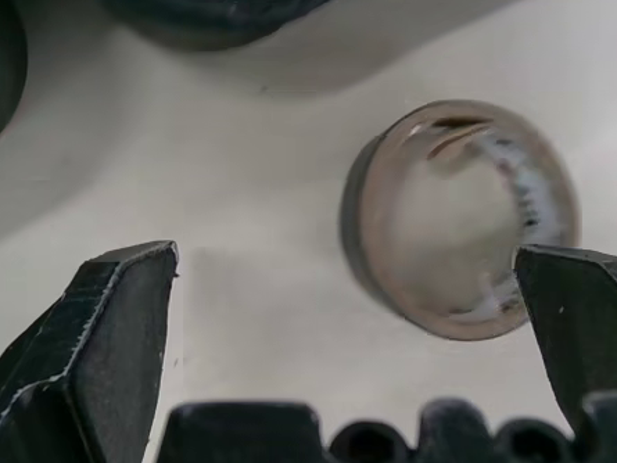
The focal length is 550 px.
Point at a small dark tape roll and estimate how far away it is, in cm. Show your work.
Position in the image: (462, 219)
Endpoints: (395, 311), (522, 117)
Size in the image = sqrt((522 - 395)^2 + (311 - 117)^2) = 232 px
Actual size ≈ 5.3 cm
Depth = focal length * actual size / size in the image = 550 * 5.3 / 232 = 12.6 cm
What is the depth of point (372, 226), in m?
0.12
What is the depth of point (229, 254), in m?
0.12
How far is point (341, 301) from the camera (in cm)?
12.3
